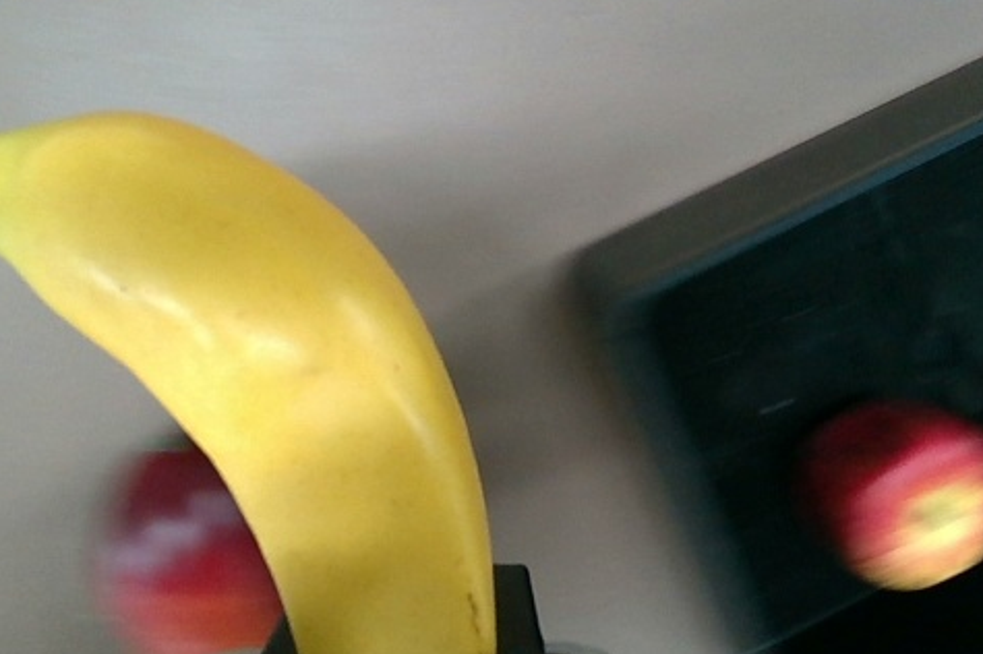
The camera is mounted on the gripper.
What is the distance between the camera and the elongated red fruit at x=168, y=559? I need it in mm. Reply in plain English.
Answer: From the lens, the elongated red fruit at x=168, y=559 is about 277 millimetres away.
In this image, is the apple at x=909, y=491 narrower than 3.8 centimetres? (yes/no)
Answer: No
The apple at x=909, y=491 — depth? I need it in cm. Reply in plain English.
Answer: From the viewpoint of this photo, the apple at x=909, y=491 is 30.9 centimetres away.
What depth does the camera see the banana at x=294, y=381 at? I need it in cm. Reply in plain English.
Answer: The range from the camera to the banana at x=294, y=381 is 11.8 centimetres.
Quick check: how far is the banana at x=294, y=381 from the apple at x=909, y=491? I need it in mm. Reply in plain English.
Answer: The distance of the banana at x=294, y=381 from the apple at x=909, y=491 is about 281 millimetres.
